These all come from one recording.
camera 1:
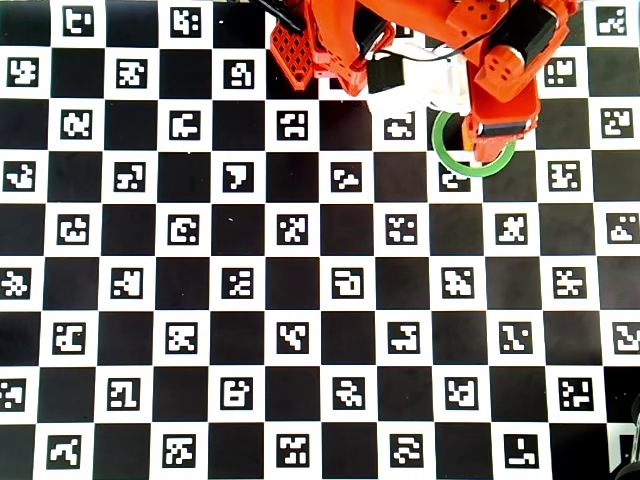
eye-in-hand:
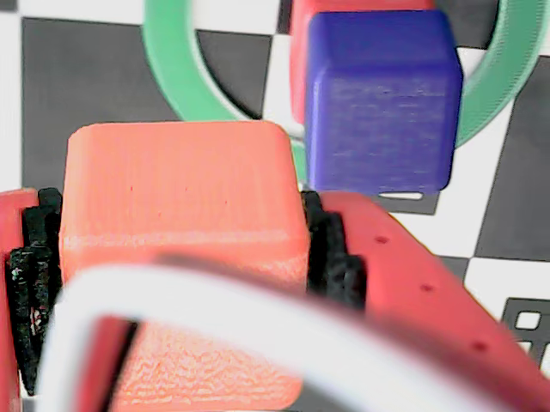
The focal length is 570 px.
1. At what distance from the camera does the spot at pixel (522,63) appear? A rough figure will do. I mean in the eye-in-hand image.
192 mm
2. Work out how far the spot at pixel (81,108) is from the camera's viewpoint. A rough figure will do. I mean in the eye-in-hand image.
193 mm
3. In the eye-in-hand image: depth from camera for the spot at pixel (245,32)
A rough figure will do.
186 mm
